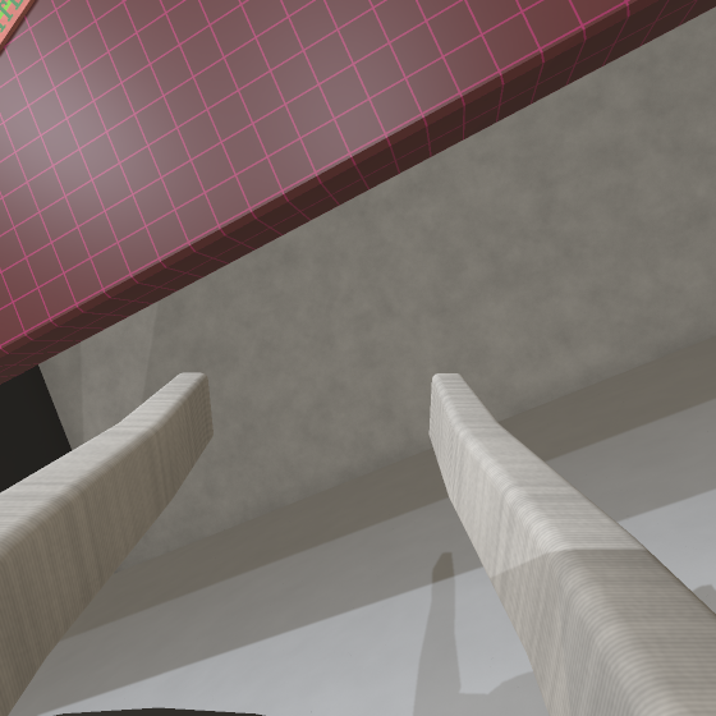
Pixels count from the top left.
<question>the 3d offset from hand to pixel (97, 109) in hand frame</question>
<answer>left by 8.2 cm, up by 8.5 cm, forward by 6.8 cm</answer>
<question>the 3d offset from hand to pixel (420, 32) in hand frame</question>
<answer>right by 2.9 cm, up by 10.2 cm, forward by 4.9 cm</answer>
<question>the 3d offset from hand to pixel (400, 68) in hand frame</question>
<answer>right by 2.3 cm, up by 9.2 cm, forward by 4.7 cm</answer>
